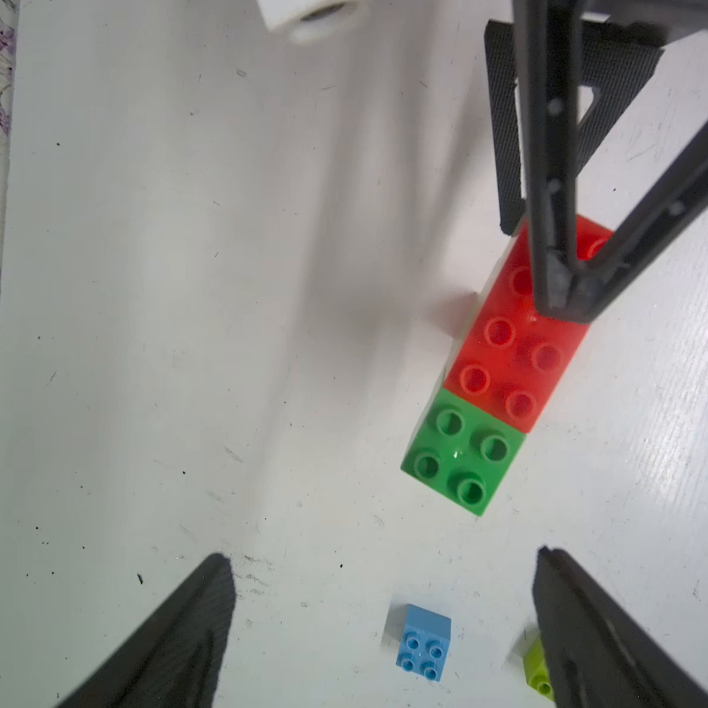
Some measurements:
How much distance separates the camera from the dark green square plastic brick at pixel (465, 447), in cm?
13 centimetres
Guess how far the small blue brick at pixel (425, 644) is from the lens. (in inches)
11 inches
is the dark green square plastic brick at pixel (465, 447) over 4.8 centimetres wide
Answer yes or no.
no
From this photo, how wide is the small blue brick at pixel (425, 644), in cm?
3 centimetres
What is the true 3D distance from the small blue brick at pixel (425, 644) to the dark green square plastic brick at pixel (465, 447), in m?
0.21 metres
